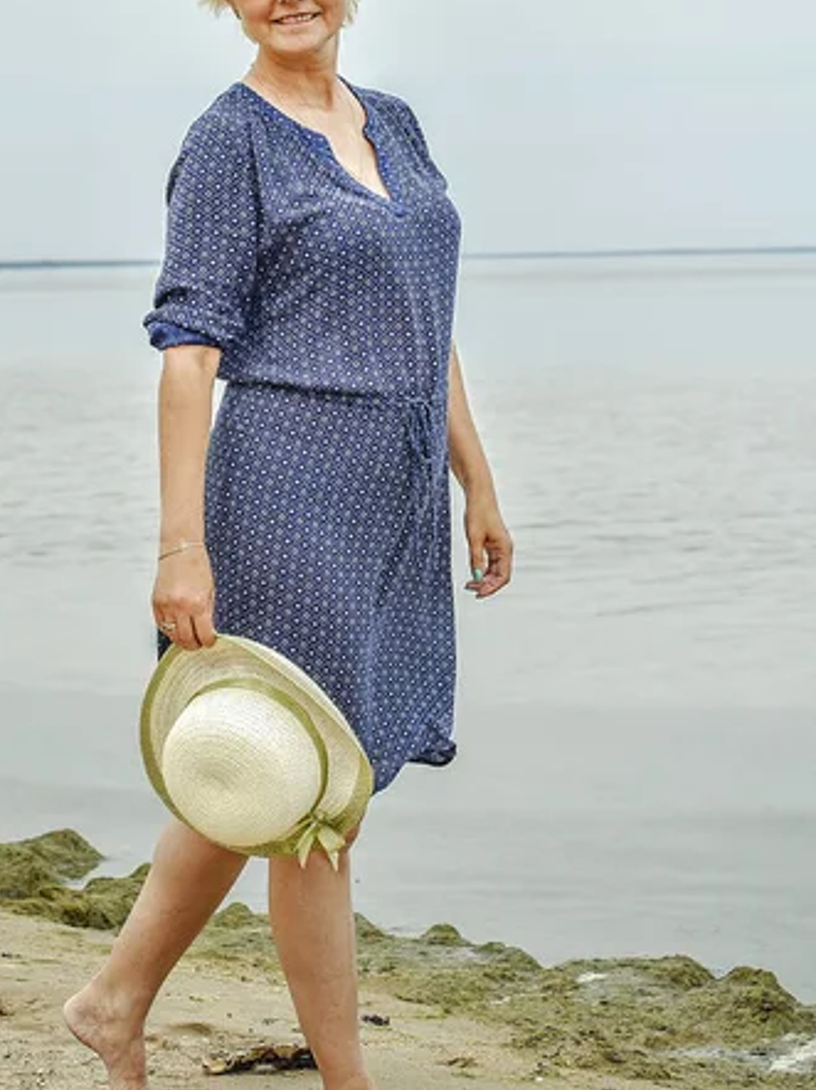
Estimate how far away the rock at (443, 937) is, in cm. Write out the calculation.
Edges: (422, 934), (465, 941)
Actual size ≈ 10.6 cm
Apparent size = √((465 - 422)² + (941 - 934)²) = 44 px
Focal length ≈ 2450 px
Distance from the camera = focal length · actual size / apparent size = 2450 · 10.6 / 44 = 590.2 cm
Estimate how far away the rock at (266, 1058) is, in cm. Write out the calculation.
Edges: (204, 1064), (314, 1058)
Actual size ≈ 18.1 cm
Apparent size = √((314 - 204)² + (1064 - 1058)²) = 110 px
Distance from the camera = focal length · actual size / apparent size = 2450 · 18.1 / 110 = 403.1 cm
